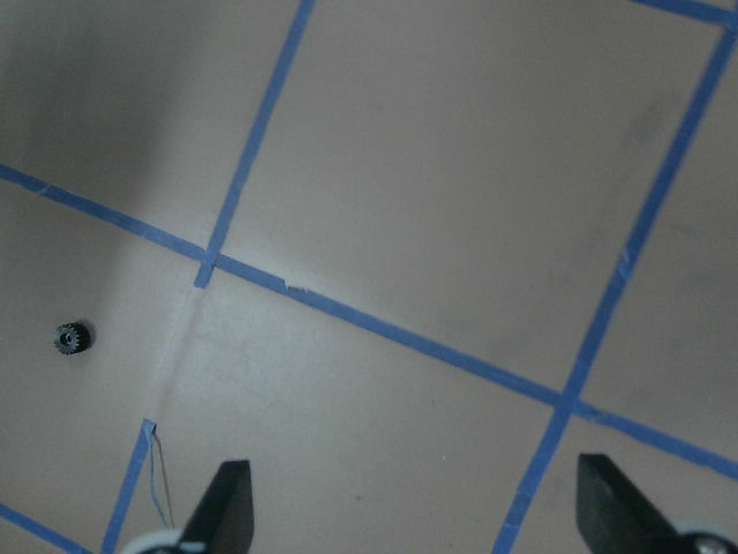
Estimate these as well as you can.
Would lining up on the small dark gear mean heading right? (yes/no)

no

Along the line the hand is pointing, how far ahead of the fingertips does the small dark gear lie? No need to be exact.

9 inches in the pointing direction.

